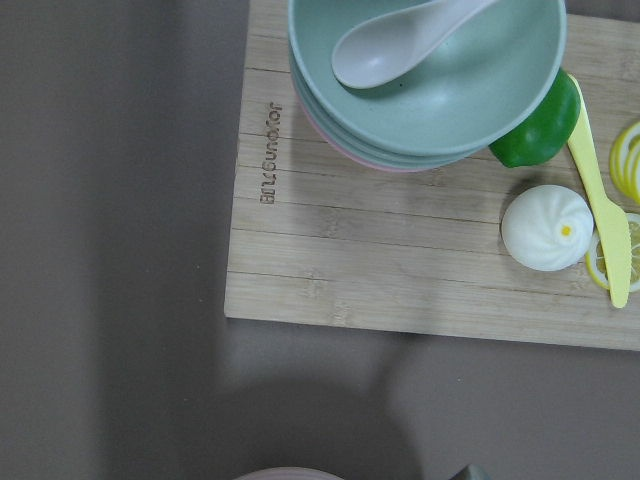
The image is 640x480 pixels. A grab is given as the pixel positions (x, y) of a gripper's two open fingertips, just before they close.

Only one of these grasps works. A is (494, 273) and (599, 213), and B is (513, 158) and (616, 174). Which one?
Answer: A

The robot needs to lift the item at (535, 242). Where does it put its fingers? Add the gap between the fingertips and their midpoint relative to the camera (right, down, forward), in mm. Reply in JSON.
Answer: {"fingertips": [[533, 284], [543, 170]], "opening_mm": 80, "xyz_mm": [154, -8, 327]}

